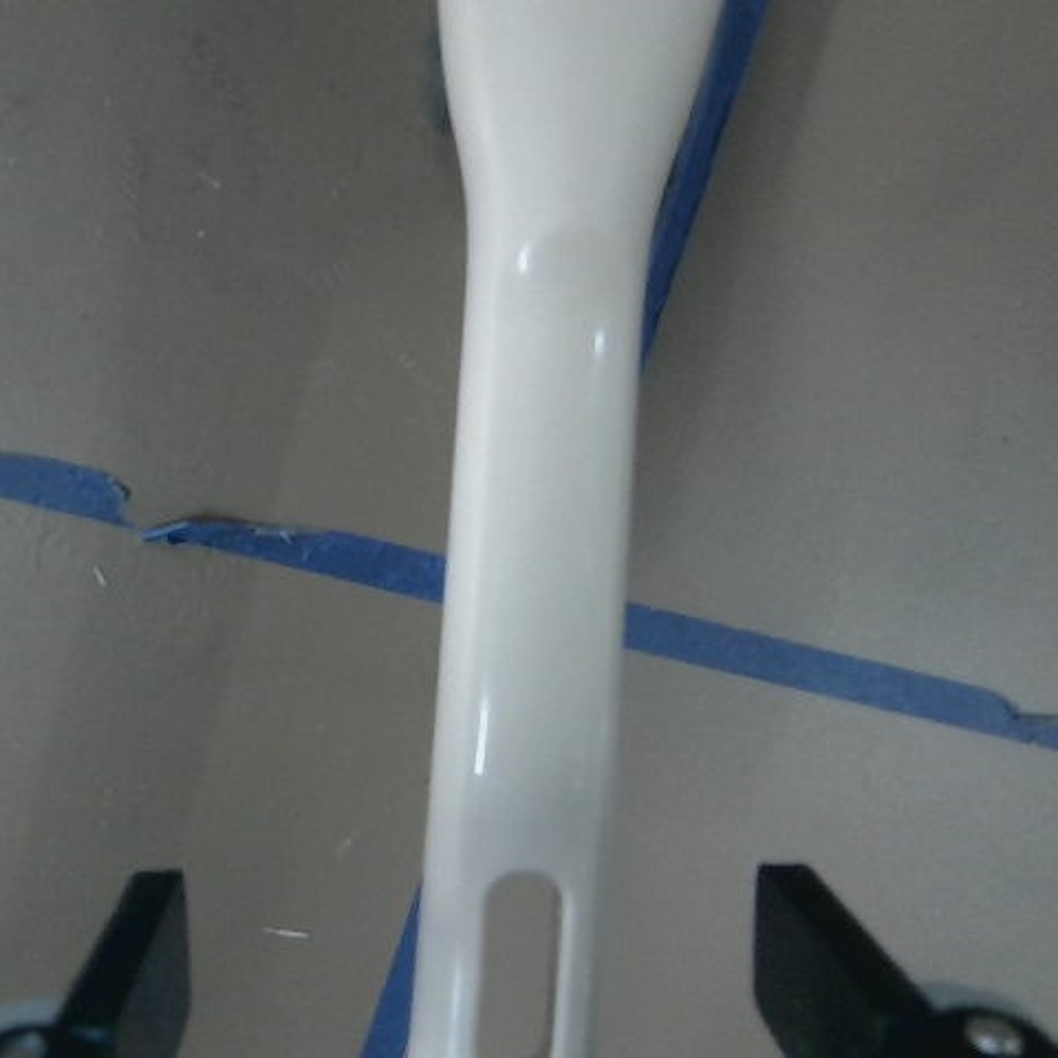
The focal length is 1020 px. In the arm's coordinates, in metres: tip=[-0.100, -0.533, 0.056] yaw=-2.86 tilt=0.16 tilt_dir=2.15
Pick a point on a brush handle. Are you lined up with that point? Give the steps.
Brush handle: pixel (569, 89)
Spot straight below the gripper: (467, 905)
Gap right in the picture ≈ 0.011 m
Gap up in the picture ≈ 0.119 m
Picture right, in the arm's axes = (cos(yaw), sin(yaw)) = (cos(-2.86), sin(-2.86)) = (-0.961, -0.278)
Picture up, in the arm's axes = (-sin(yaw), cos(yaw)) = (0.278, -0.961)
Move = gap right × picture right + gap up × picture up = 0.011 × (-0.961, -0.278) + 0.119 × (0.278, -0.961) = (0.023, -0.117) m
Target = tip + move = (-0.100, -0.533) + (0.023, -0.117) = (-0.077, -0.650) m
Distance to move = √(0.023² + (-0.117)²) = 0.119 m
Lined up (within 0.02 m)? 0.119 ≥ 0.02, so no
